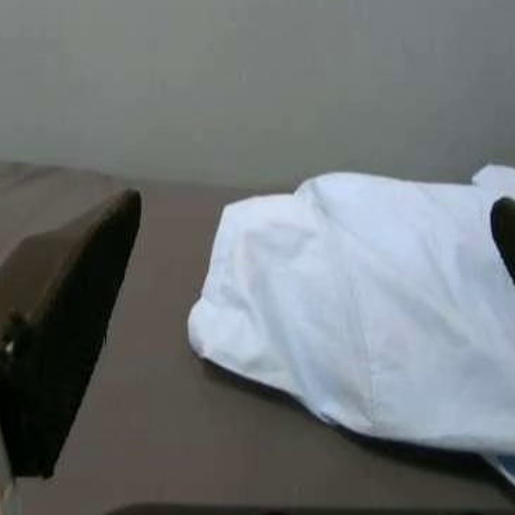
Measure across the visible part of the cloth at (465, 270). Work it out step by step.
Actual size ≈ 28.5 cm
Endpoints: (435, 446), (483, 169)
Size in the image = sqrt((483 - 435)^2 + (446 - 169)^2) = 281 px
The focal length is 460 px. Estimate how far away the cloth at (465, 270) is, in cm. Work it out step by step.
Depth = focal length * actual size / size in the image = 460 * 28.5 / 281 = 46.7 cm
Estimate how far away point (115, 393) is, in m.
0.412
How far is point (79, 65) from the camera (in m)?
0.765
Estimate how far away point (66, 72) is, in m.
0.770
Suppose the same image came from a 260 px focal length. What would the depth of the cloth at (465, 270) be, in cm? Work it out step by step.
Depth = focal length * actual size / size in the image = 260 * 28.5 / 281 = 26.4 cm
